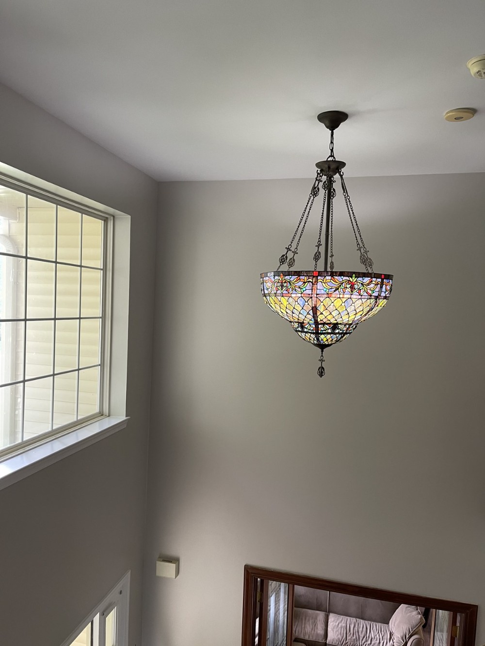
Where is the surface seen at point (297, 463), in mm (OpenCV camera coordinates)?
(359, 918, 3238)

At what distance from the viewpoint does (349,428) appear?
3.16 metres

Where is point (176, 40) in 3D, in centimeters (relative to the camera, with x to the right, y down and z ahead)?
(-21, -88, 155)

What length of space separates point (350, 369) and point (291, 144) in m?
1.42

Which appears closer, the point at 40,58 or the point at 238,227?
the point at 40,58

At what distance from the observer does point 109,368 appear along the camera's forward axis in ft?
10.2

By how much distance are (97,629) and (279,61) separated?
3135 mm

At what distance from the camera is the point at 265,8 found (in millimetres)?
1376

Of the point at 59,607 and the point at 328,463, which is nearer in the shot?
the point at 59,607

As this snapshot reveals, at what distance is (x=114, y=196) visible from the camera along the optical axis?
284 cm

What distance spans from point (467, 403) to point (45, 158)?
105 inches

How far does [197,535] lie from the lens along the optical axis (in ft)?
11.2

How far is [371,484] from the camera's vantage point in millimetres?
3137

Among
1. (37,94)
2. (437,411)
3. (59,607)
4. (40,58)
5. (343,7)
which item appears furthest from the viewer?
(437,411)

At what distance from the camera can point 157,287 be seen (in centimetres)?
344

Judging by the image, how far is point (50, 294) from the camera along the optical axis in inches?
101

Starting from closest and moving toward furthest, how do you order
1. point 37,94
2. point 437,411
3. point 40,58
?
point 40,58 < point 37,94 < point 437,411

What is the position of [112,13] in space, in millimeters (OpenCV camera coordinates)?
(-371, -885, 1419)

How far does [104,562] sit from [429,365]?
2286 millimetres

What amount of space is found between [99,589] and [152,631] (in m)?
0.89

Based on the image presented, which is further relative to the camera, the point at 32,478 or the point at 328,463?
the point at 328,463

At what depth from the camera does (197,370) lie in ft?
11.1

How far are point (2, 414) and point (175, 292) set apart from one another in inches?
56.8
